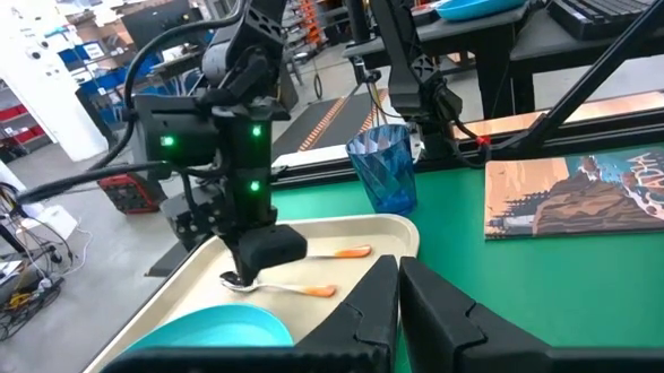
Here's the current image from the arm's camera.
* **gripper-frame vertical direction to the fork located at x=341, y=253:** down
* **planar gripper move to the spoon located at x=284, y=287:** 11.4 centimeters to the left / 20.0 centimeters down
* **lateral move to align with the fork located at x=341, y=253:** 4.4 centimeters to the left
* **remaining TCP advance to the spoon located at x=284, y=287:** 30.6 centimeters
